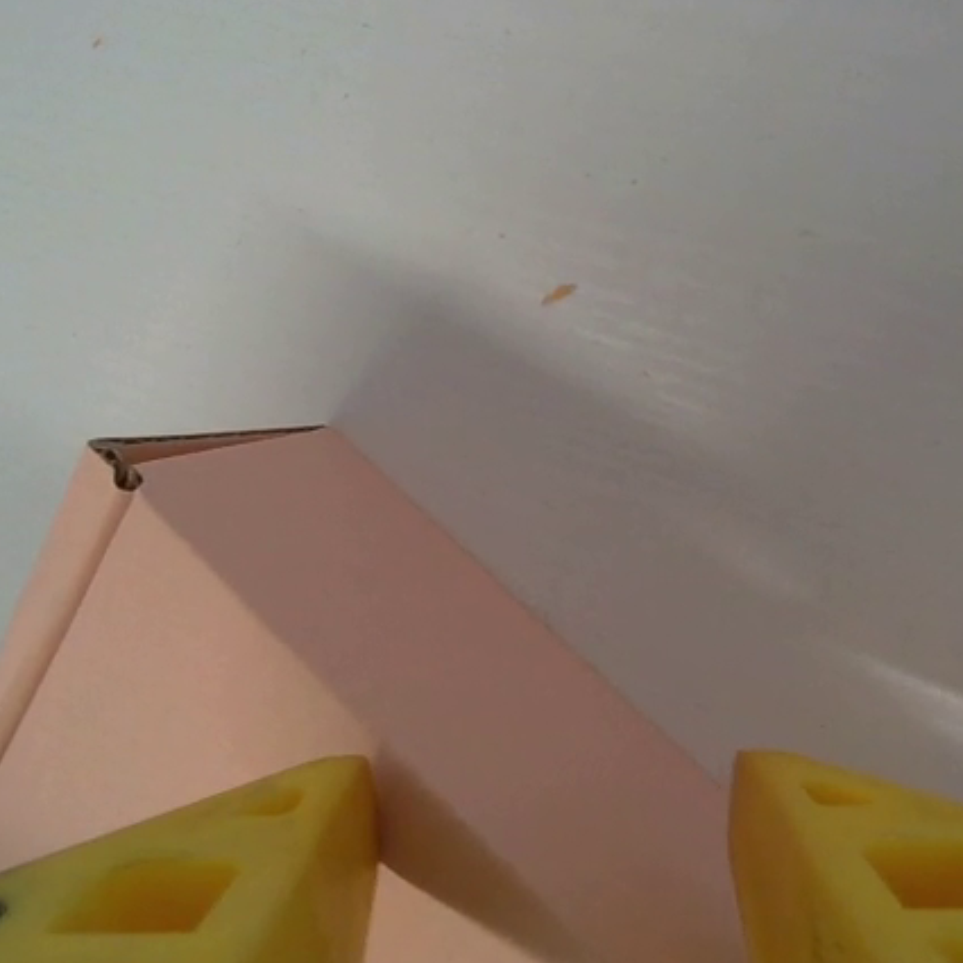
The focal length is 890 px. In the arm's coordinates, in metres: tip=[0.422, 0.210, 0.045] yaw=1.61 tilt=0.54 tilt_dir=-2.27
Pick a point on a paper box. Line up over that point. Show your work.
Paper box: at (239, 610)
Going straight down, the gripper lands at: (607, 737)
Offset right in the picture ≈ -0.036 m
Offset up in the picture ≈ 0.017 m
Picture right, in the arm's axes = (cos(yaw), sin(yaw)) = (cos(1.61), sin(1.61)) = (-0.039, 0.999)
Picture up, in the arm's axes = (-sin(yaw), cos(yaw)) = (-0.999, -0.039)
Move = offset right · picture right + offset up · picture up = -0.036 · (-0.039, 0.999) + 0.017 · (-0.999, -0.039) = (-0.016, -0.037) m
Target = tip + move = (0.422, 0.210) + (-0.016, -0.037) = (0.406, 0.173) m
Distance to move = √((-0.016)² + (-0.037)²) = 0.040 m
Already lined up (within 0.02 m)? 0.040 ≥ 0.02, so no
